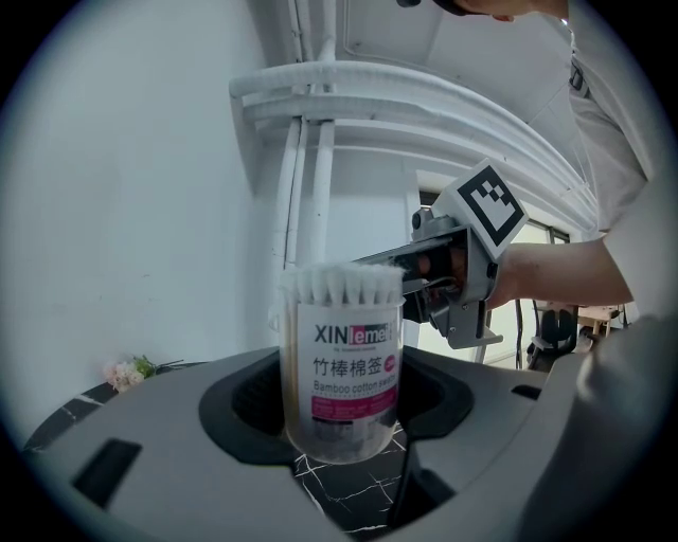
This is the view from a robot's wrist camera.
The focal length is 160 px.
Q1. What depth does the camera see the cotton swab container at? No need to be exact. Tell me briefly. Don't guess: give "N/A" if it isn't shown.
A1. Around 5 cm.

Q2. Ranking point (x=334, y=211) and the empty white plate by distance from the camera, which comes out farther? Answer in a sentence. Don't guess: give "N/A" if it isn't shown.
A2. N/A

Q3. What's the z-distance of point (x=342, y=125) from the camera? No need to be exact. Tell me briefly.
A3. 93 cm from the camera.

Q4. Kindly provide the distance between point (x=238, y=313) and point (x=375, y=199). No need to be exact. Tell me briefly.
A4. Approximately 119 cm.

